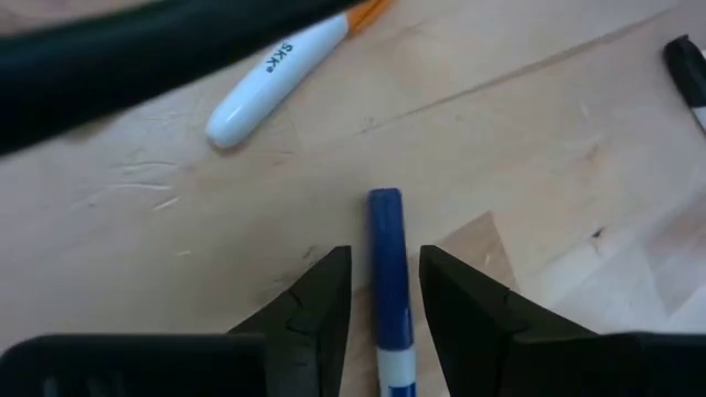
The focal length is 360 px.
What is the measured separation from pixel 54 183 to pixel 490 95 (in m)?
0.114

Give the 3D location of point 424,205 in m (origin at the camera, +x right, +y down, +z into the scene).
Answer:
(0.019, 0.001, 0.101)

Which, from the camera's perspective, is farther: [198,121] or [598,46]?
[598,46]

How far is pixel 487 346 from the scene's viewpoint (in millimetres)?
65

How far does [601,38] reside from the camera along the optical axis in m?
0.128

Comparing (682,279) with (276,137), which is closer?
(276,137)

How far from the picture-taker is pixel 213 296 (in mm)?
82

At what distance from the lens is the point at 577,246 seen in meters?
0.121

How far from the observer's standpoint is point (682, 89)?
0.143 m

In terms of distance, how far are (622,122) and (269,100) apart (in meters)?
0.128

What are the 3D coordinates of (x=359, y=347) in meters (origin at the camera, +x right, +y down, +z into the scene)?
(0.001, 0.038, 0.093)

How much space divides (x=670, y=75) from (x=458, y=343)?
14.6cm

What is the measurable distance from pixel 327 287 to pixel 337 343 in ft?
0.041

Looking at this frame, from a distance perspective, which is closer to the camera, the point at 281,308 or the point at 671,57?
the point at 281,308

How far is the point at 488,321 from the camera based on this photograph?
6.4cm

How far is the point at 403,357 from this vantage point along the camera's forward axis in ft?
0.290

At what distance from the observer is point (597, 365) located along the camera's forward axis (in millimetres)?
40

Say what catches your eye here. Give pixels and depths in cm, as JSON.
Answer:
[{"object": "blue-capped marker", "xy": [386, 248], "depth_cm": 9.1}]
